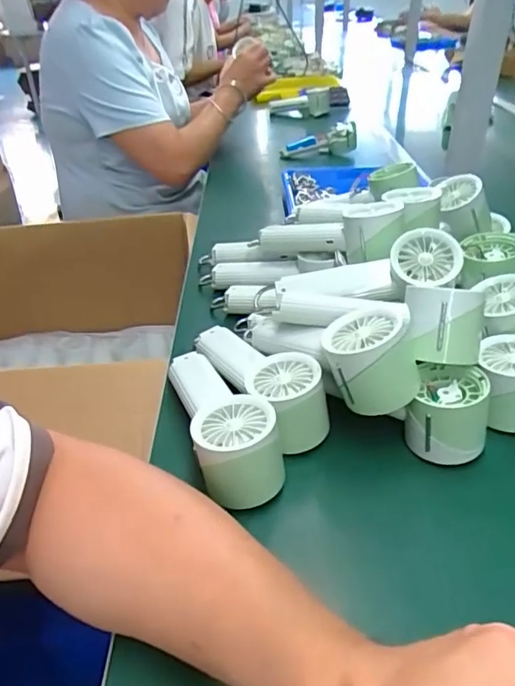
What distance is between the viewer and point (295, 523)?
422mm

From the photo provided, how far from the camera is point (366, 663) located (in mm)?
212

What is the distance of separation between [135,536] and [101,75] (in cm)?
92.2

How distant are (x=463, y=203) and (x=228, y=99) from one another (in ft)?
2.245

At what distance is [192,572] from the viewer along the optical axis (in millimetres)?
262

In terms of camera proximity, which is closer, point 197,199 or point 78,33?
point 78,33

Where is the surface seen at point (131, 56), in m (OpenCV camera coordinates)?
(-0.234, -0.534, 0.952)

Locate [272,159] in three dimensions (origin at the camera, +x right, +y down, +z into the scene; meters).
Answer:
(0.036, -0.444, 1.238)

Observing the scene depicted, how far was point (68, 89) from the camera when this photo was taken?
96.8 cm

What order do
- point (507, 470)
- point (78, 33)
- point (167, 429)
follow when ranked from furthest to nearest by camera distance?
point (78, 33), point (167, 429), point (507, 470)

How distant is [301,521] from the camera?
0.422 m

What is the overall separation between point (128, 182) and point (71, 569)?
0.959 metres

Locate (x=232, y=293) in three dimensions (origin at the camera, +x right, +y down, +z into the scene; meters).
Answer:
(-0.029, -0.059, 0.605)

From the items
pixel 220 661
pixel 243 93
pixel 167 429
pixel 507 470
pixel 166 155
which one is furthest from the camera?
pixel 243 93

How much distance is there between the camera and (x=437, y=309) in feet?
1.309

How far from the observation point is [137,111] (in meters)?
0.987

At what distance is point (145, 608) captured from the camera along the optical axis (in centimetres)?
27.8

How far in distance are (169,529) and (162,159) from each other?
2.981ft

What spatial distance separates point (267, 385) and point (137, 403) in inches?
9.57

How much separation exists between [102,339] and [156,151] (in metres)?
0.403

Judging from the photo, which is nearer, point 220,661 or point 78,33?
point 220,661

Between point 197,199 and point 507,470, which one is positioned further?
point 197,199

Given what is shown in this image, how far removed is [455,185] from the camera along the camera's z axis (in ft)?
2.044
